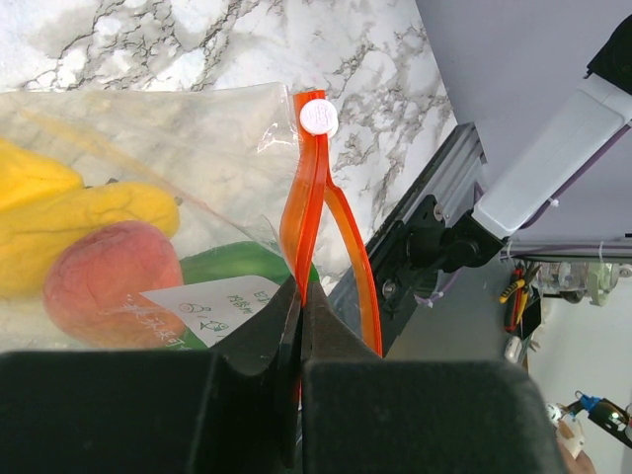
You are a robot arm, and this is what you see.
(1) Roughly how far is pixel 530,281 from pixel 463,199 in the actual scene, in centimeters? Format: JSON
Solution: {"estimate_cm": 32.4}
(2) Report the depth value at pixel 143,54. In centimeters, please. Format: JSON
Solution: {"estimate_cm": 32.4}
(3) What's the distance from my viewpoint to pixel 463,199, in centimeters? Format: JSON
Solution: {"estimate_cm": 72.7}
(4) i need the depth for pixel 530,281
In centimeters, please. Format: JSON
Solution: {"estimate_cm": 89.2}
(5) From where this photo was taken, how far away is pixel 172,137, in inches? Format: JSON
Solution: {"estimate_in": 13.5}
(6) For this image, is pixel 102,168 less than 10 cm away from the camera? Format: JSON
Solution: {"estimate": false}
